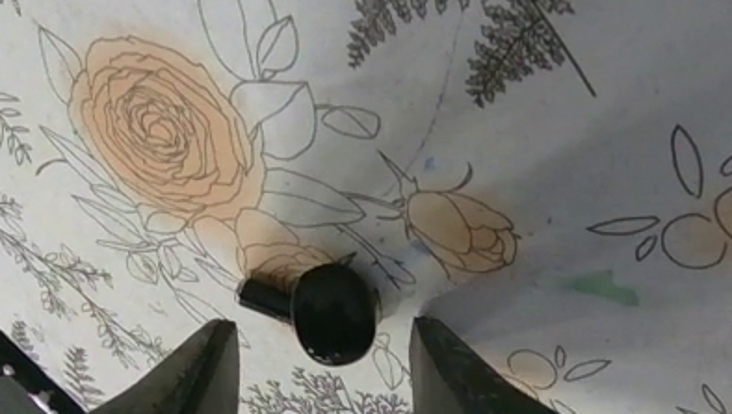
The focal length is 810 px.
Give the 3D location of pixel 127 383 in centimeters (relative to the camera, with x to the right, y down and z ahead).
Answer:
(-6.5, 4.8, 21.3)

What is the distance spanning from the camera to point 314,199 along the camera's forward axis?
0.462 feet

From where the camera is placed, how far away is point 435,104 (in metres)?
0.12

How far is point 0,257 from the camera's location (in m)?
0.20

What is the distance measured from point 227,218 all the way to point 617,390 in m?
0.08

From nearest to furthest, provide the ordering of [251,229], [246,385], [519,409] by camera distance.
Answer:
[519,409] → [251,229] → [246,385]

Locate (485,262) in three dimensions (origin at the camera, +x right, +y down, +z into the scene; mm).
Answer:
(20, 9, 134)

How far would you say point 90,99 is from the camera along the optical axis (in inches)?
5.85

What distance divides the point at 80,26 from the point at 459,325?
0.279 feet

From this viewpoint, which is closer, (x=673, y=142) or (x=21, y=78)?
(x=673, y=142)

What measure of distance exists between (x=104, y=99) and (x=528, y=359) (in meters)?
0.09

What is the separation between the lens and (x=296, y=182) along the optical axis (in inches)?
5.52

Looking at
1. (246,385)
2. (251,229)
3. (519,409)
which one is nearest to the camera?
(519,409)

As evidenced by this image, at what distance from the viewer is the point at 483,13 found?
0.351 feet

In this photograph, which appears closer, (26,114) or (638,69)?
(638,69)

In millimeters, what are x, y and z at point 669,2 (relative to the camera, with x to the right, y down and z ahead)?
(36, -24, 97)

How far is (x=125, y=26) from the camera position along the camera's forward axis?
0.13 meters

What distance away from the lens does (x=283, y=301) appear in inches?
6.29

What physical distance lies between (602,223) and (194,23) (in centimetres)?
7.0

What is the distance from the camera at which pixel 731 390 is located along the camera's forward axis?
13.0 centimetres

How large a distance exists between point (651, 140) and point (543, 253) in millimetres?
27

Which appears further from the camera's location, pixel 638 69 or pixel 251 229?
pixel 251 229

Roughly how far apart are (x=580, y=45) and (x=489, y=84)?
0.01m
